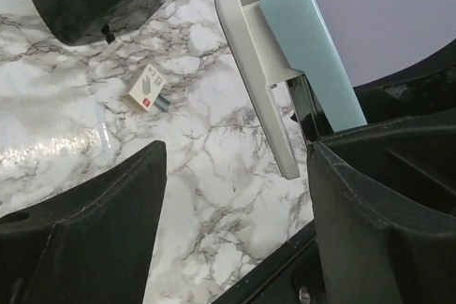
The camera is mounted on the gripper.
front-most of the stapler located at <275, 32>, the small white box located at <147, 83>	stapler
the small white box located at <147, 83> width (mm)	33
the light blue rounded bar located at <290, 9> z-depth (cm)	14.0
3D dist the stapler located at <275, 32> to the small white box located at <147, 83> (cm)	30.3
